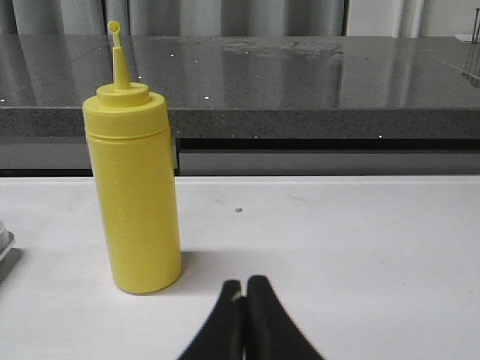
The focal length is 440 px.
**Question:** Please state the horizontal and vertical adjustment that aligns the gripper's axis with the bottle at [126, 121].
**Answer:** Left by 8.8cm, up by 0.9cm.

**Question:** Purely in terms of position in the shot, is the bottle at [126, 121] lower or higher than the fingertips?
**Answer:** Higher.

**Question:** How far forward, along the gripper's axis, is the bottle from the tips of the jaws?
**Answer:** 20.8cm.

